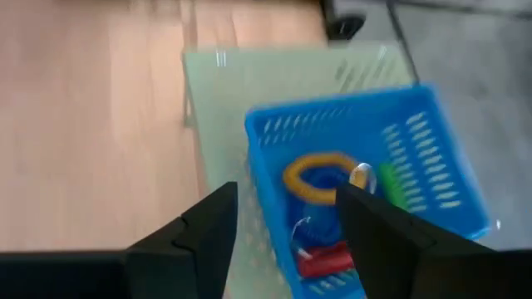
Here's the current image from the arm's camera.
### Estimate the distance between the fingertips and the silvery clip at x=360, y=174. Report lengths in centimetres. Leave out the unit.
10.3

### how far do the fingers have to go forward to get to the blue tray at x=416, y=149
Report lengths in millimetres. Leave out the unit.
107

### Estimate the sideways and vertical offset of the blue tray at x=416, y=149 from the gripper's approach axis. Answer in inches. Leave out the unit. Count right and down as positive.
(+4.4, +0.9)

